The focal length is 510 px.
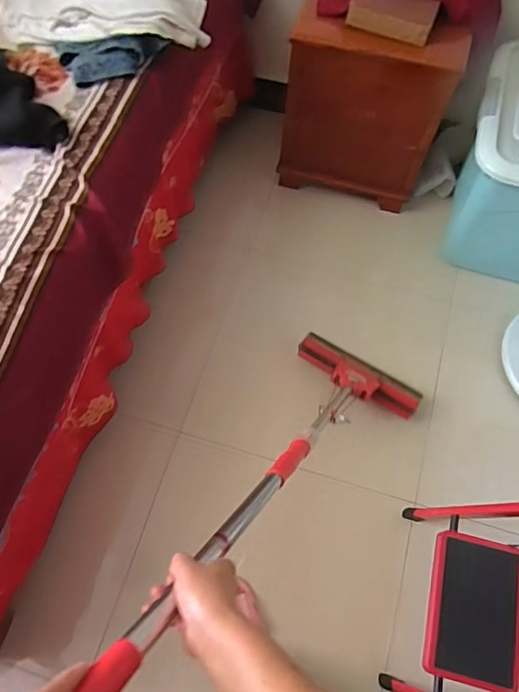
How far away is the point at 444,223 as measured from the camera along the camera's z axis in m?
1.525

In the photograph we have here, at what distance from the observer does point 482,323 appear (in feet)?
4.737

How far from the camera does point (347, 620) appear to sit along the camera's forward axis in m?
1.071

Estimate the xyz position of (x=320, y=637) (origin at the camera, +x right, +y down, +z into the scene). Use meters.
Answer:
(0.134, 0.641, 1.053)

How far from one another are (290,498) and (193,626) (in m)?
0.816

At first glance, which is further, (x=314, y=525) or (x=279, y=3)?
(x=279, y=3)

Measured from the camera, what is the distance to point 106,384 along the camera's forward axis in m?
1.126

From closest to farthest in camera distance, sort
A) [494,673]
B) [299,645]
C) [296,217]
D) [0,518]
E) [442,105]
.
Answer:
1. [0,518]
2. [494,673]
3. [299,645]
4. [442,105]
5. [296,217]

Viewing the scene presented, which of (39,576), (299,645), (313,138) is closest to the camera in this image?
(299,645)

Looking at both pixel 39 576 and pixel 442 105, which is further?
pixel 442 105

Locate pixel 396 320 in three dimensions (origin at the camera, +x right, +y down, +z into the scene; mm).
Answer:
(398, -68, 1505)

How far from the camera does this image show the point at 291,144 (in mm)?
1489

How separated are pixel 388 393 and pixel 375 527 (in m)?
0.322

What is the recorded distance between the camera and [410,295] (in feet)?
4.974

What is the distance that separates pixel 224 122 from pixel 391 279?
0.709 m

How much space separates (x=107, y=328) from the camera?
1.117 m

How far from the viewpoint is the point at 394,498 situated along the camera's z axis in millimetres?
1179

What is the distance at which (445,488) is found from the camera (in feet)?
3.922

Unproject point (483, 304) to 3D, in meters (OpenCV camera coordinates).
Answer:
(0.613, -0.105, 1.434)

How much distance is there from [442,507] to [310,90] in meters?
1.069

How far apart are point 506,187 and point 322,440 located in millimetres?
733

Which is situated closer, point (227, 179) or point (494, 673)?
point (494, 673)

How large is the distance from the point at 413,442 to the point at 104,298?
0.786 m
